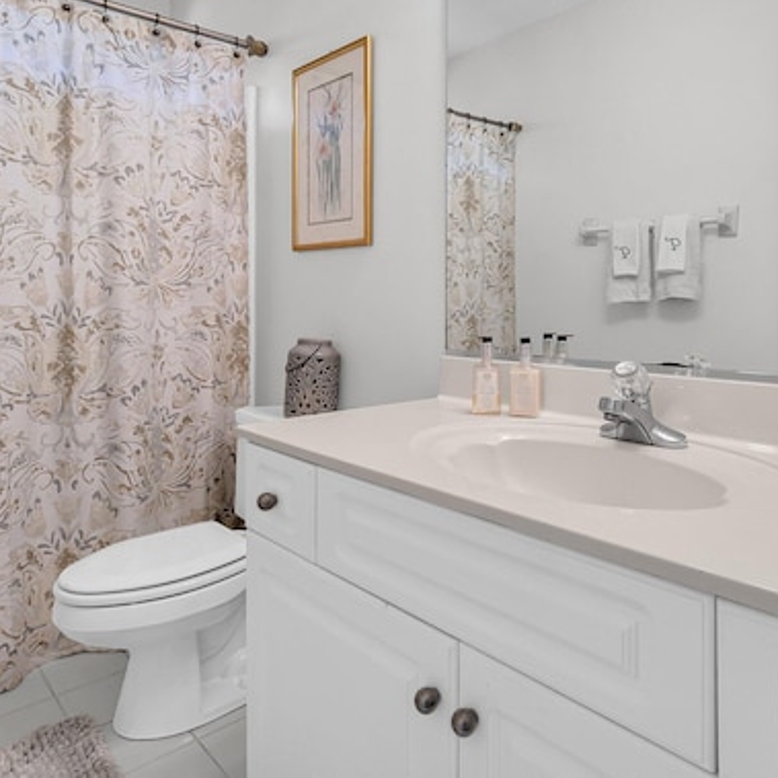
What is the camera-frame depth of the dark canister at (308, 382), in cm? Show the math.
Edge pixels: (312, 338), (312, 414)
Physical size parallel to the image plane ~ 22.3 cm
Size in the image = 414 - 338 = 76 px
Focal length ~ 620 px
Depth = focal length * physical size / size in the image = 620 * 22.3 / 76 = 181.9 cm
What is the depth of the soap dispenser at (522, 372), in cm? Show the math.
Edge pixels: (527, 337), (524, 417)
Physical size parallel to the image plane ~ 16.9 cm
Size in the image = sqrt((527 - 524)**2 + (417 - 337)**2) = 80 px
Depth = focal length * physical size / size in the image = 620 * 16.9 / 80 = 131.0 cm
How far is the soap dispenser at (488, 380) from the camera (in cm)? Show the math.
Edge pixels: (486, 336), (486, 415)
Physical size parallel to the image plane ~ 17.2 cm
Size in the image = 415 - 336 = 79 px
Depth = focal length * physical size / size in the image = 620 * 17.2 / 79 = 135.0 cm
